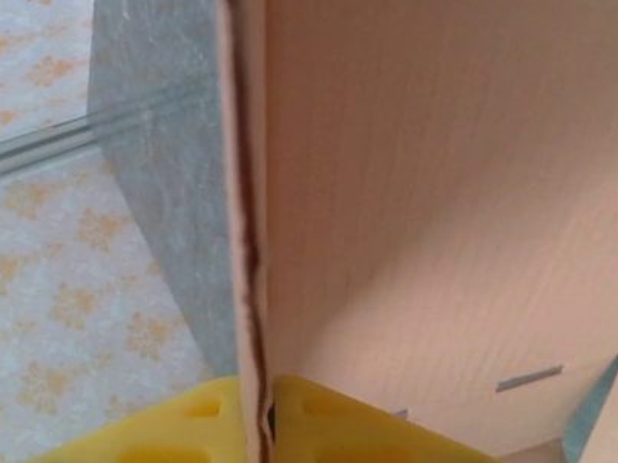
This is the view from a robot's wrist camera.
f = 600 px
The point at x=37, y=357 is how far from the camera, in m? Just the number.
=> 0.647
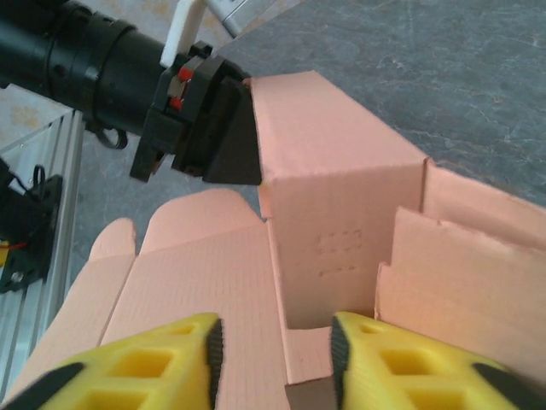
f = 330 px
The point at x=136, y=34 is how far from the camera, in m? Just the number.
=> 0.184
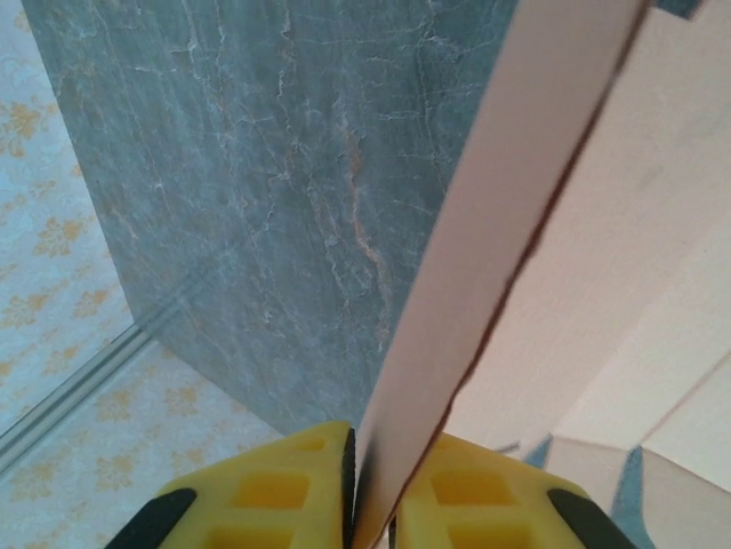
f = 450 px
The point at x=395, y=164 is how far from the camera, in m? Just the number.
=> 0.214
